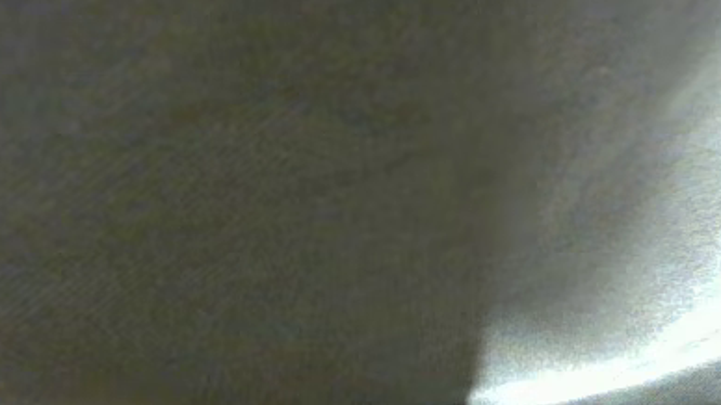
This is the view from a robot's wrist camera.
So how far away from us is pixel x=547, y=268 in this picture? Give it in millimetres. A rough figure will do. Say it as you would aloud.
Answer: ninety-two millimetres
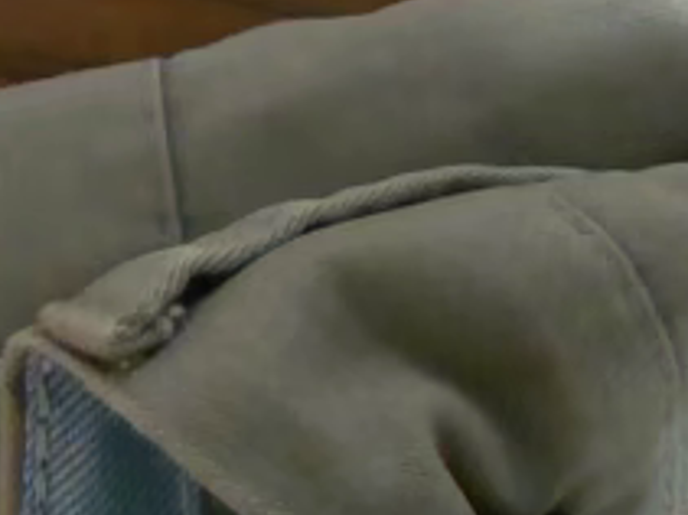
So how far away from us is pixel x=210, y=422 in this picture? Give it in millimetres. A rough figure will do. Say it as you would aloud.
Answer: ninety-four millimetres
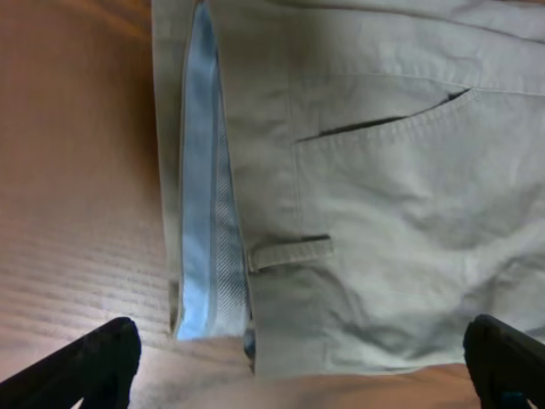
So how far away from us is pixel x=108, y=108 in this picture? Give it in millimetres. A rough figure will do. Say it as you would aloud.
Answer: two hundred seventeen millimetres
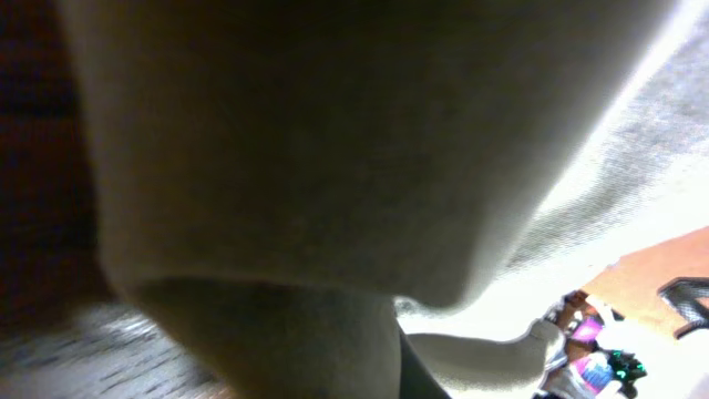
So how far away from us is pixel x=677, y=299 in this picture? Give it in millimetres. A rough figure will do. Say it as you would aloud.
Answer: one hundred ninety-three millimetres
